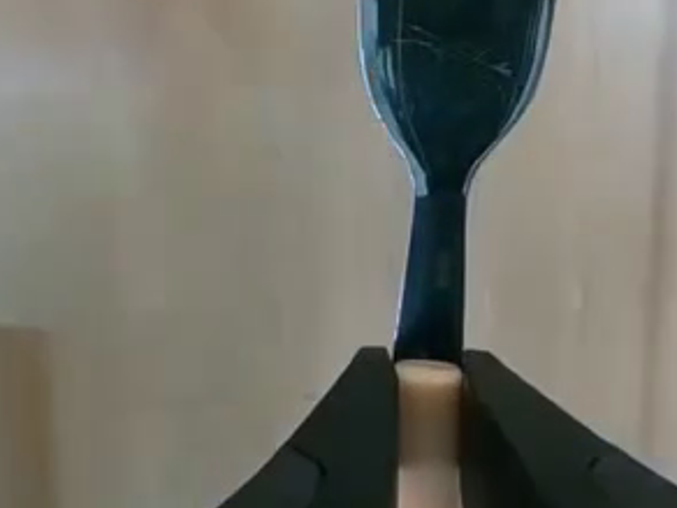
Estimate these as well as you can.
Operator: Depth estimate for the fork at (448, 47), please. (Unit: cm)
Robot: About 9.0 cm
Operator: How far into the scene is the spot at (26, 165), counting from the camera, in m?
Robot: About 0.181 m
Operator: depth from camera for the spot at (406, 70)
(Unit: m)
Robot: About 0.091 m
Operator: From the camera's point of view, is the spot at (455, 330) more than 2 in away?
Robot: Yes
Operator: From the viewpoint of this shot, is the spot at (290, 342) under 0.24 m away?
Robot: Yes
